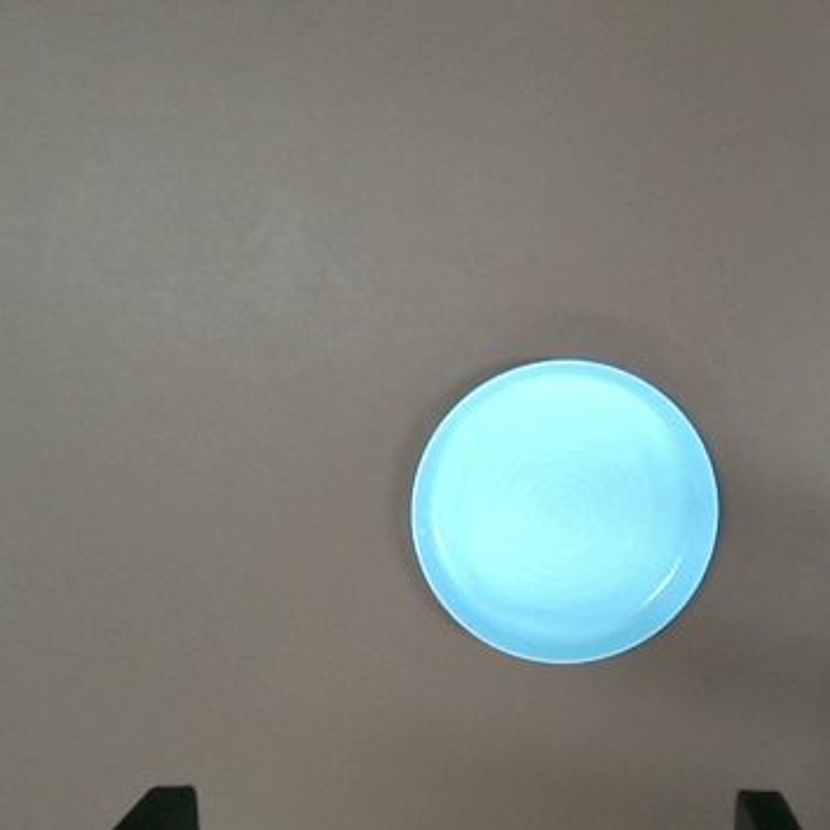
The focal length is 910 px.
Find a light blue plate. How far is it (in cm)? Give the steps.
Position in the image: (566, 493)
Endpoints: (413, 512), (716, 512)
Apparent size = 716 − 413 = 303 px
True size ≈ 18.5 cm
Distance from the camera = focal length × true size ÷ apparent size = 910 × 18.5 ÷ 303 = 55.6 cm
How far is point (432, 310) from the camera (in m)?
0.554
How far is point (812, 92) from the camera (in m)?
0.545
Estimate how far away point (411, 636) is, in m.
0.578
